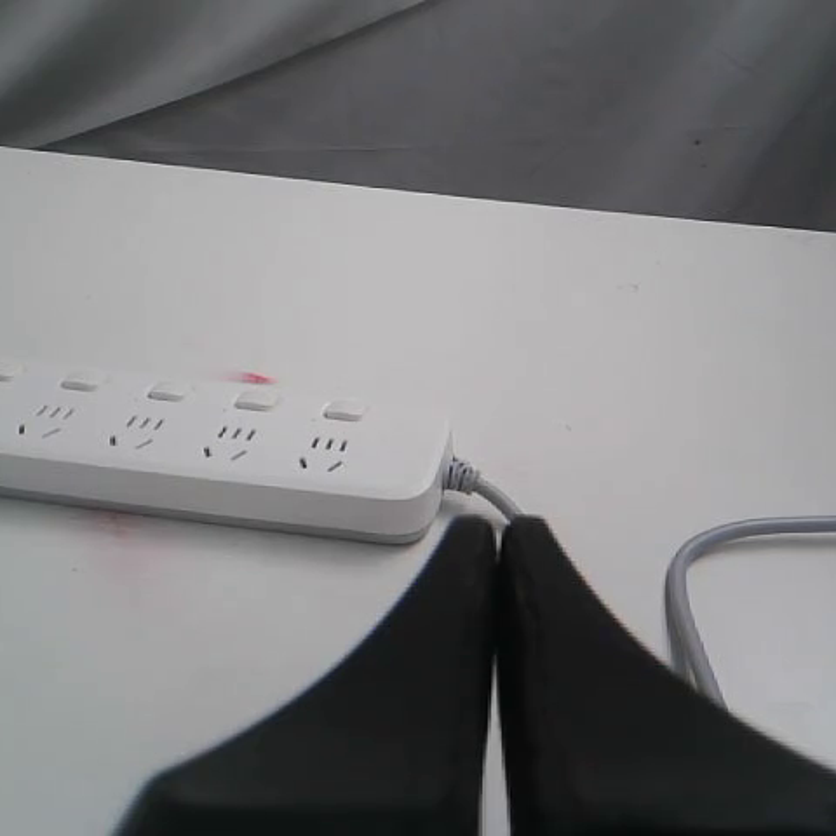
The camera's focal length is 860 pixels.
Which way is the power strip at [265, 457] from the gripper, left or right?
left
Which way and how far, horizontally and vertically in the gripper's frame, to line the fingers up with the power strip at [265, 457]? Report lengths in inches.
left 3.8 in, then down 3.5 in
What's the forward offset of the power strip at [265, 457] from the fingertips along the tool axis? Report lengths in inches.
roughly 9.5 in
